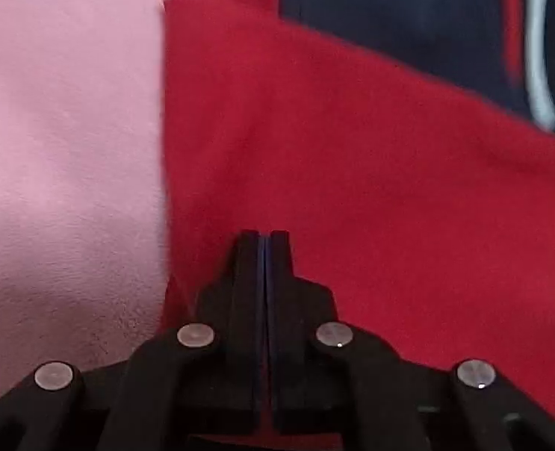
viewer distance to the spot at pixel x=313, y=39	15.0 centimeters
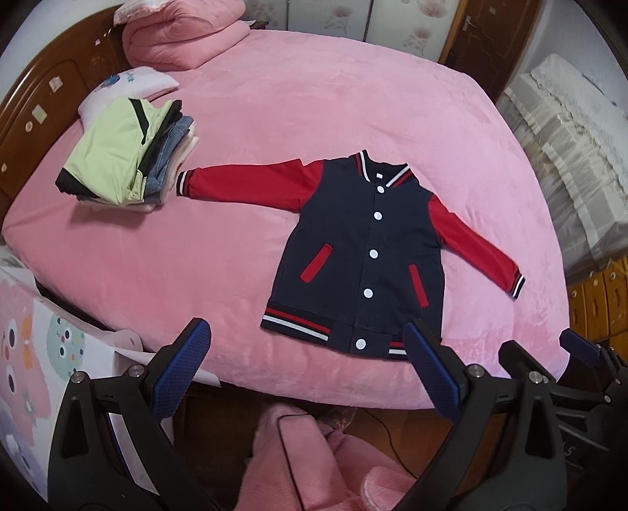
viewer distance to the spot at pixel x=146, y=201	47.2 centimeters
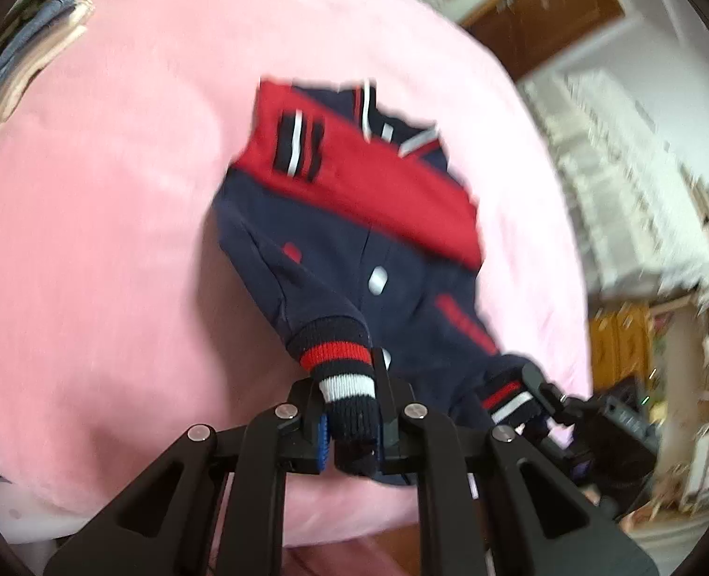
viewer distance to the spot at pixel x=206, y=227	20.3 centimeters
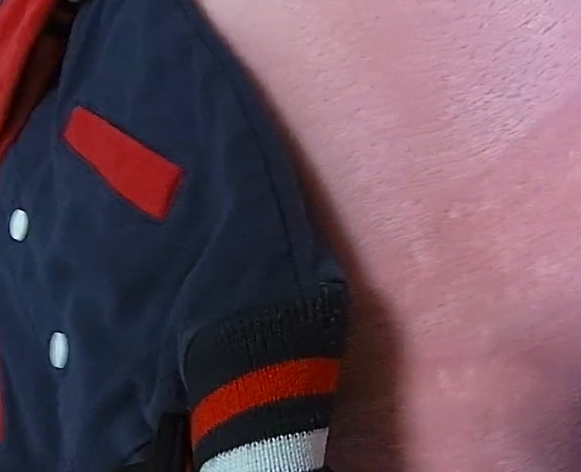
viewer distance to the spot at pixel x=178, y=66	15.7 centimeters
